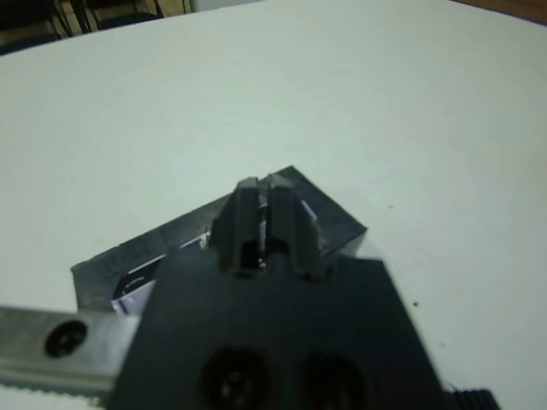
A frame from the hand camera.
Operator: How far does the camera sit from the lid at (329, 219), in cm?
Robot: 13 centimetres
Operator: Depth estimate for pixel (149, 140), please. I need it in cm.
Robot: 21 centimetres
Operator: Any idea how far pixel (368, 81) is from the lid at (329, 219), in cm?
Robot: 22 centimetres
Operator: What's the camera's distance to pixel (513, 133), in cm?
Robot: 21 centimetres
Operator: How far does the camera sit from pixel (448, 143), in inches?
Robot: 8 inches
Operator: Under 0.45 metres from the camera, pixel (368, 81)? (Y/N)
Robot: Y
